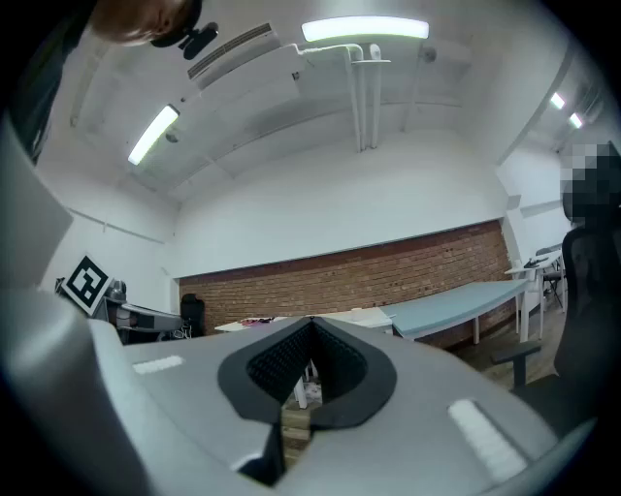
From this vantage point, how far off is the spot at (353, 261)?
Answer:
154 cm.
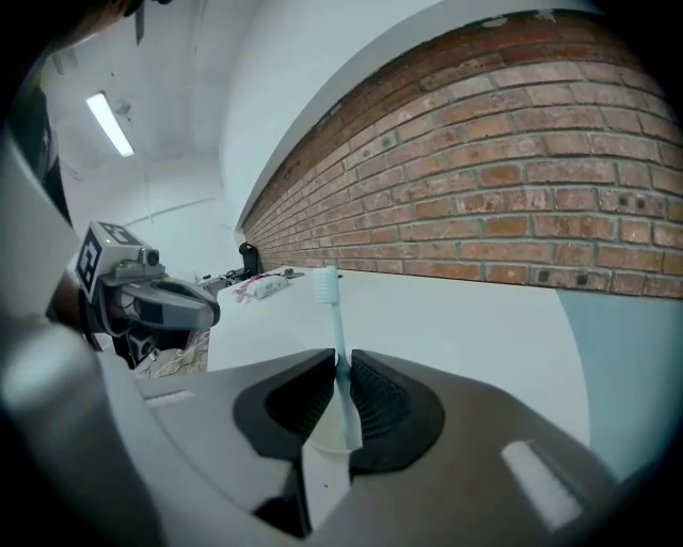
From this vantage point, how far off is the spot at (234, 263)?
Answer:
260 cm.
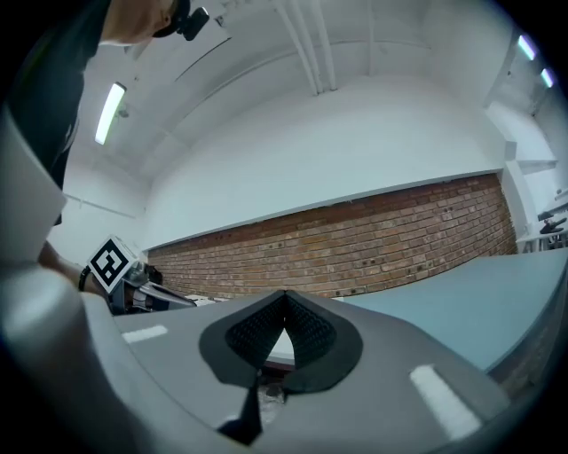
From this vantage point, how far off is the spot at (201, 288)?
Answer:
123 cm.
